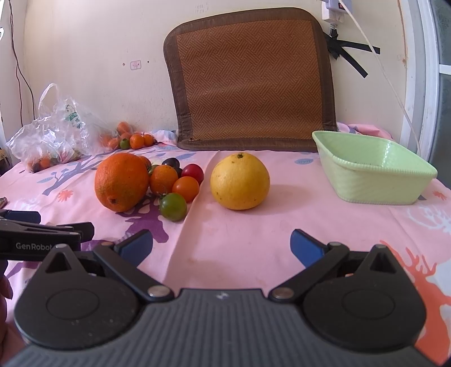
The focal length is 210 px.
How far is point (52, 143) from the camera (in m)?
0.417
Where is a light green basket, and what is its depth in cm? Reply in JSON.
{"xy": [367, 170], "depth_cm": 17.8}
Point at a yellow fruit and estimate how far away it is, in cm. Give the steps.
Location: (240, 179)
Edge pixels: (213, 195), (266, 169)
Span in the image = √((266 - 213)² + (195 - 169)²) = 59 px
Physical span ≈ 6.1 cm
Depth = focal length × physical span / span in the image = 210 × 6.1 / 59 = 21.7 cm
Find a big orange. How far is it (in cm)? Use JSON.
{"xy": [121, 182], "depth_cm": 20.5}
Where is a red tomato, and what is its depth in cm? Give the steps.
Location: (194, 171)
Edge pixels: (184, 168), (203, 177)
Span in the image = √((203 - 184)² + (177 - 168)²) = 21 px
Physical span ≈ 2.8 cm
Depth = focal length × physical span / span in the image = 210 × 2.8 / 21 = 28.0 cm
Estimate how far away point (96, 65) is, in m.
0.477
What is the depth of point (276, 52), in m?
0.402
